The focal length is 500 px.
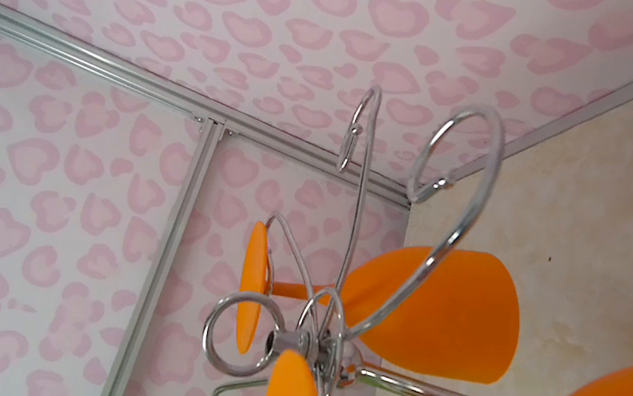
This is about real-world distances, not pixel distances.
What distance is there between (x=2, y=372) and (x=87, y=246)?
0.642 feet

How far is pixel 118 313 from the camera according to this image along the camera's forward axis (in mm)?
805

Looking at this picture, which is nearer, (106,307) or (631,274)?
(631,274)

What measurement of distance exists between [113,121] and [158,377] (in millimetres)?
402

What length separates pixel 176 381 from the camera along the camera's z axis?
81.7cm

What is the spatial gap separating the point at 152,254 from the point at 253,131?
0.870ft

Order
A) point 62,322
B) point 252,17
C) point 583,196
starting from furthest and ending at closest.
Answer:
point 62,322
point 252,17
point 583,196

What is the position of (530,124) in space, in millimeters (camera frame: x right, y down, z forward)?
(295, -97, 679)

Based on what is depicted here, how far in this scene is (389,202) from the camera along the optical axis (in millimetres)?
1000

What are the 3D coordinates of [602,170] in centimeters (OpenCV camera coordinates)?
(30.5, -2.9, 53.1)

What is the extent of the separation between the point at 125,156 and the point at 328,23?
1.440ft

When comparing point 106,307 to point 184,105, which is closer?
point 106,307

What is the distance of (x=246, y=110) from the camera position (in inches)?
35.13

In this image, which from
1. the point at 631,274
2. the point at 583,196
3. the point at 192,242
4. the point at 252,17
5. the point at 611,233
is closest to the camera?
the point at 631,274

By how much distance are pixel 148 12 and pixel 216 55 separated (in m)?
0.113

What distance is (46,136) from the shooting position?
0.813 m

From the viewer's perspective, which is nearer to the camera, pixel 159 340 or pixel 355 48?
pixel 355 48

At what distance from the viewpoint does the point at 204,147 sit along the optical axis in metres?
0.878

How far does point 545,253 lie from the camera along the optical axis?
22.55 inches

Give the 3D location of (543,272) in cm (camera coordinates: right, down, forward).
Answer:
(25.4, 7.6, 56.7)

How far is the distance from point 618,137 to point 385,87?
0.301m

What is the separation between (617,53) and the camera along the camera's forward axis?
0.520 meters

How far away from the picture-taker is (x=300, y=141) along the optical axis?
932 mm
